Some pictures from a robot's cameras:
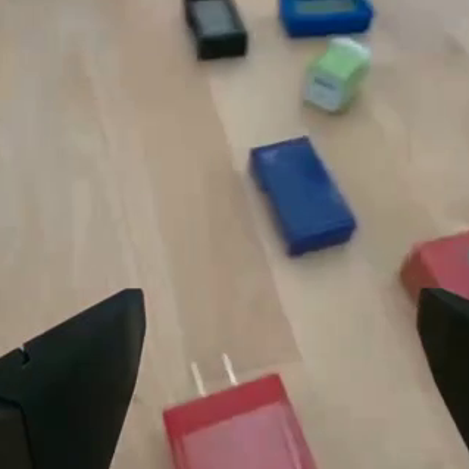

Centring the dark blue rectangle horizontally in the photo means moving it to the left.
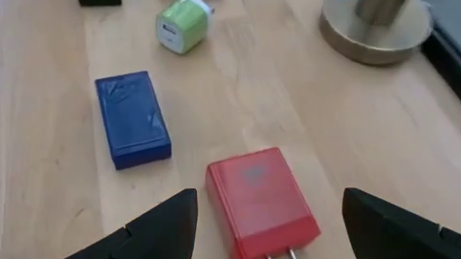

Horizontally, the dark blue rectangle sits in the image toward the left.
